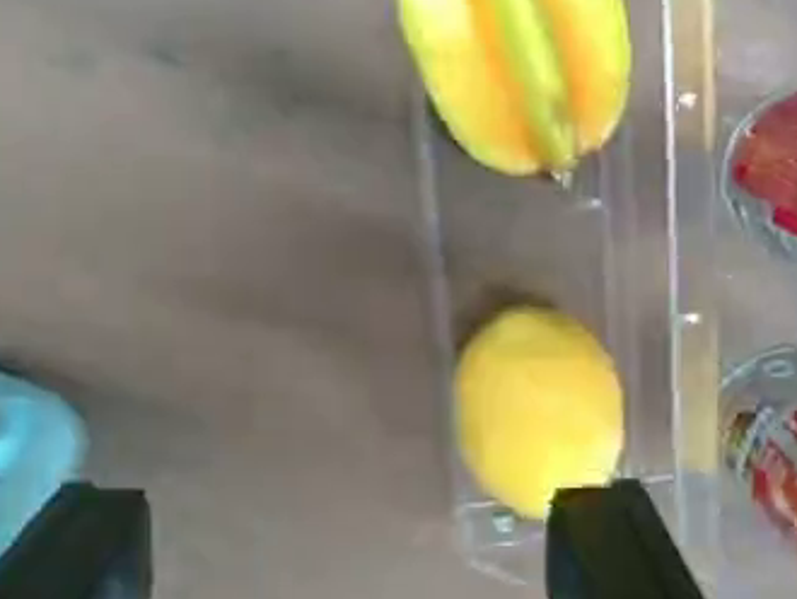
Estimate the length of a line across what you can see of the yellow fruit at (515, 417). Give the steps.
True size ≈ 6.8 cm
Edge pixels: (459, 450), (612, 363)
Size in the image = sqrt((612 - 459)^2 + (450 - 363)^2) = 176 px
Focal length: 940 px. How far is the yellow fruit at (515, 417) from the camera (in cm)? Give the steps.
Depth = focal length * true size / size in the image = 940 * 6.8 / 176 = 36.3 cm
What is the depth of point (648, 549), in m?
0.117
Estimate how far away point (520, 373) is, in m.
0.340
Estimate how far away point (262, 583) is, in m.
0.408
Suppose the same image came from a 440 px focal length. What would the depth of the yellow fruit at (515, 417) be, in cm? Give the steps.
Depth = focal length * true size / size in the image = 440 * 6.8 / 176 = 17.0 cm
